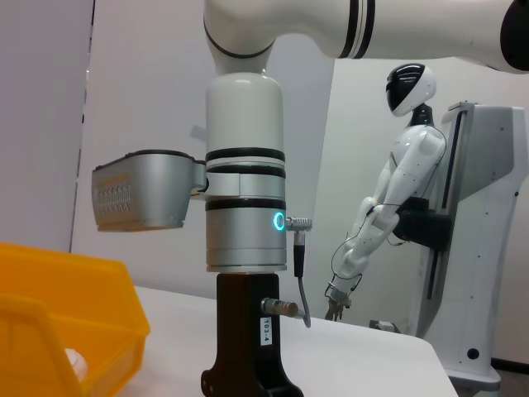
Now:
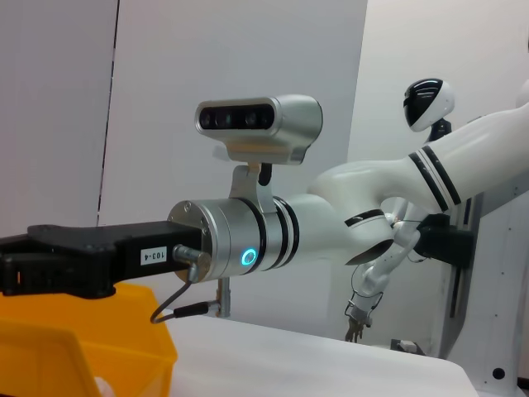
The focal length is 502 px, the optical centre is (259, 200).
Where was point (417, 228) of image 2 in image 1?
[396, 212]
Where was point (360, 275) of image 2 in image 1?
[341, 257]
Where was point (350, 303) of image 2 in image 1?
[330, 285]
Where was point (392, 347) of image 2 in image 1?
[370, 327]
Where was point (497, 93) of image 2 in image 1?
[478, 79]
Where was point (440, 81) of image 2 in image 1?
[422, 66]
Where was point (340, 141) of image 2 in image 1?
[317, 123]
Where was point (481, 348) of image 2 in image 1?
[456, 329]
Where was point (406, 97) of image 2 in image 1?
[388, 81]
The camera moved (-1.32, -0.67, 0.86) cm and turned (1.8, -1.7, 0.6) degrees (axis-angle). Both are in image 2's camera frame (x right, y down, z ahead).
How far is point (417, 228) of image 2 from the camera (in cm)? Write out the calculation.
Match in image 1: (396, 212)
Lens distortion: small
Corrected for the turn = (396, 212) rotated by (-1.8, 1.7, -0.6) degrees = (413, 226)
Disparity in x = 413 - 417 = -4 px, too small to triangulate
Depth ≈ 193.8 cm
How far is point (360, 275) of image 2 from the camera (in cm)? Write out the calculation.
Match in image 1: (341, 257)
Lens distortion: small
Corrected for the turn = (341, 257) rotated by (-1.8, 1.7, -0.6) degrees = (357, 272)
Disparity in x = 357 - 360 = -3 px, too small to triangulate
Depth ≈ 199.4 cm
